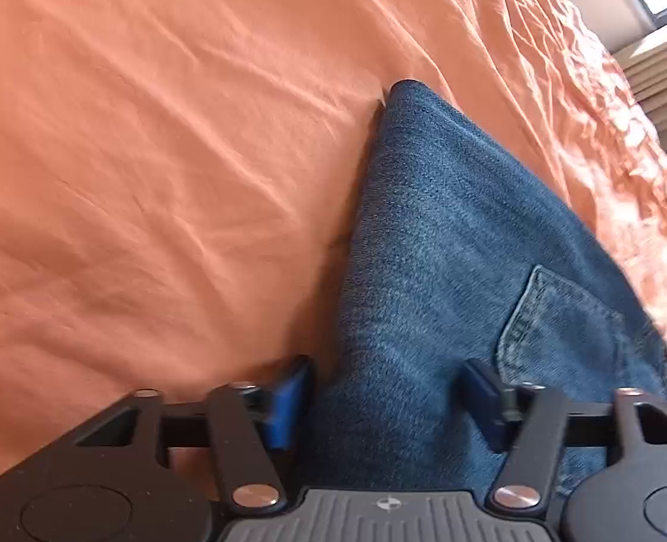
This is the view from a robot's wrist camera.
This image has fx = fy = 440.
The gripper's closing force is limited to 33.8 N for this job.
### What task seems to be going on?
The gripper seems to be handling or folding a denim garment on a bed.

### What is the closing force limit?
The closing force limit is 33.8 N.

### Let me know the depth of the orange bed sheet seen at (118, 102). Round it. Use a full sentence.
Seen from the camera, the orange bed sheet seen at (118, 102) lies at a depth of 0.13 meters.

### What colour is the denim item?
Dark blue

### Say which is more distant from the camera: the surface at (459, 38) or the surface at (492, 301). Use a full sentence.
Comparing the surface at (459, 38) with the surface at (492, 301), the object at greater depth is the surface at (459, 38).

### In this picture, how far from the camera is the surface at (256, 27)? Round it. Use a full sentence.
The camera is separated from the surface at (256, 27) by 0.17 meters.

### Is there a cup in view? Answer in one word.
No

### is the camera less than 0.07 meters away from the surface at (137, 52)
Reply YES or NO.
NO

